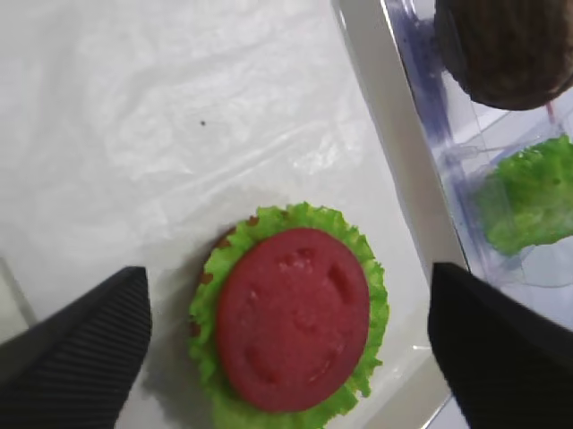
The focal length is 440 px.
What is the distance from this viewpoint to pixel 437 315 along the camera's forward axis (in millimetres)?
115

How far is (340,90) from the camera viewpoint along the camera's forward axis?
25.6cm

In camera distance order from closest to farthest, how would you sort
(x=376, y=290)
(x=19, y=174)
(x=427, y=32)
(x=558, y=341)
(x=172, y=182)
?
(x=558, y=341) → (x=19, y=174) → (x=172, y=182) → (x=376, y=290) → (x=427, y=32)

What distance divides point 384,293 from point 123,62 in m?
0.174

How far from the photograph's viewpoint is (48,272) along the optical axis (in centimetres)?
16.9

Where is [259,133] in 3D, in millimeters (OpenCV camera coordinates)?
(-15, -31, 223)

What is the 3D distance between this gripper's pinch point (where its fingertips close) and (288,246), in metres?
0.076

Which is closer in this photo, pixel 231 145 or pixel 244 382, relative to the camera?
pixel 244 382

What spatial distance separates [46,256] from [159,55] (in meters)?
0.096

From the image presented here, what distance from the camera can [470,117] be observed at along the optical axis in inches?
13.17

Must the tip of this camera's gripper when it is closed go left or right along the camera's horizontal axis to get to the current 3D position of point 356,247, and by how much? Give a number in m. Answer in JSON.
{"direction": "right", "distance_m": 0.035}

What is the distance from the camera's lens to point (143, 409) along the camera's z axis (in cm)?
18.7

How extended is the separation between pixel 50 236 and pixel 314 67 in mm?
157

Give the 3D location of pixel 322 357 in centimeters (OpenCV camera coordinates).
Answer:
(1.6, 7.7, 20.6)

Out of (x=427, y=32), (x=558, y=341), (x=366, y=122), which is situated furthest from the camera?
(x=427, y=32)

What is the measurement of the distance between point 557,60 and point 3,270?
27.4 centimetres

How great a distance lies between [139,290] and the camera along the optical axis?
11.2 centimetres

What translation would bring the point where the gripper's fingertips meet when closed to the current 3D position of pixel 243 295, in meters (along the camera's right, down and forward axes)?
(-0.019, 0.014, 0.062)

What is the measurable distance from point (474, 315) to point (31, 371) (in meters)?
0.085

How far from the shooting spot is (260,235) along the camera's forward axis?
197mm

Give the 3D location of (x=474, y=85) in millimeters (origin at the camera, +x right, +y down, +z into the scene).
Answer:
(119, -70, 282)

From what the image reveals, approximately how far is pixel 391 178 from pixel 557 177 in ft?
0.373

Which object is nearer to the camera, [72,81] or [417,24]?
[72,81]

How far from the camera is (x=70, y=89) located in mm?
175

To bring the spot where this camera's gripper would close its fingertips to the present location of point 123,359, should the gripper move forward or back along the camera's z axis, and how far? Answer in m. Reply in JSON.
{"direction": "back", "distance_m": 0.018}

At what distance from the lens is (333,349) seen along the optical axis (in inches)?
8.23
